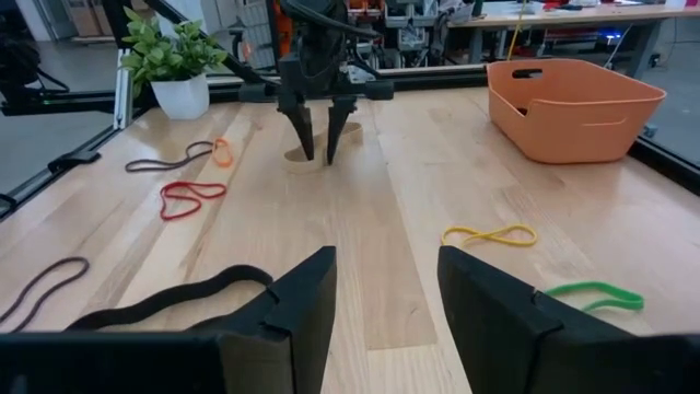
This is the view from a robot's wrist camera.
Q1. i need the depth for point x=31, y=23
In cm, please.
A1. 431.1

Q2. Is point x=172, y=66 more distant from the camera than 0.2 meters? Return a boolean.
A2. True

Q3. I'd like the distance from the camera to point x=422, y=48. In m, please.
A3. 2.103

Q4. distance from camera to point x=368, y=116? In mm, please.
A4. 582

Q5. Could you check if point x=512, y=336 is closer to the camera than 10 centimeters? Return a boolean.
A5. True

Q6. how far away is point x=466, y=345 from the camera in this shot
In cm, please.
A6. 8.6

